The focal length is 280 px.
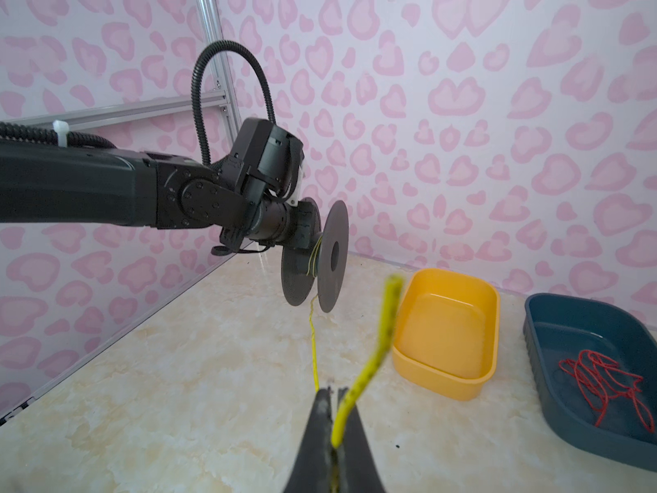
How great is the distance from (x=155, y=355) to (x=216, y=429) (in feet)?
0.73

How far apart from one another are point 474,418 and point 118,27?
932mm

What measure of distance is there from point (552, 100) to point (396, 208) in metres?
0.34

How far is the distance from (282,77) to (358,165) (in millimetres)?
282

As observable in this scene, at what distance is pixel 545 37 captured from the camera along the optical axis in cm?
44.1

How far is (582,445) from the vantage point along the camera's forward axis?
1.154 feet

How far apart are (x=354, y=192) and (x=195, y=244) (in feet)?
1.59

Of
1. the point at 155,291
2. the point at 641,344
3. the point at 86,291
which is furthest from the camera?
the point at 155,291

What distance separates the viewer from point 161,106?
0.63 meters

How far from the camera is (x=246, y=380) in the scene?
1.604ft

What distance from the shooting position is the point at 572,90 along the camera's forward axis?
1.472 feet

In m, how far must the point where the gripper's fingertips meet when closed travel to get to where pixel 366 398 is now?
0.40

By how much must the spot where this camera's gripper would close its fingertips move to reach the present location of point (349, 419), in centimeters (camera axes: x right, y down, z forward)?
(0.6, -0.5, -1.6)

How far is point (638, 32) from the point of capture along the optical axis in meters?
0.39

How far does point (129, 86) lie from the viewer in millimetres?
602

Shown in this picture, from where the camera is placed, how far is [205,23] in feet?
2.29

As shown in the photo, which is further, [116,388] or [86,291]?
[86,291]

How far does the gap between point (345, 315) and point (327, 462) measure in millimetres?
540

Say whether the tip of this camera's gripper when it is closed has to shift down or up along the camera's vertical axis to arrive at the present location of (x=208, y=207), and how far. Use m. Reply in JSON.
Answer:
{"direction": "up", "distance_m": 0.086}

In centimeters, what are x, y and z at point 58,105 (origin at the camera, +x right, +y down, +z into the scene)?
(-49.7, -24.2, 51.5)

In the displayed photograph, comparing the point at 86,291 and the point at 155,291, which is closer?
the point at 86,291

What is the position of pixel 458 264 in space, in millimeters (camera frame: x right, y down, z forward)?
(323, 43, 678)

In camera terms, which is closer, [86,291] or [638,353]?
[638,353]

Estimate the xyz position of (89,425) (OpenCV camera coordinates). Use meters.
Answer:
(-0.385, 0.269, 0.447)

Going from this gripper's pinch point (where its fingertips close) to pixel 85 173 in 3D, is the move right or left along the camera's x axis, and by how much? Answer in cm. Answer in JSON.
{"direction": "left", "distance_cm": 18.3}

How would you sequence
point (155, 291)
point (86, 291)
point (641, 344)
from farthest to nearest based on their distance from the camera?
1. point (155, 291)
2. point (86, 291)
3. point (641, 344)

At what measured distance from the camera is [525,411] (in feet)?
1.33
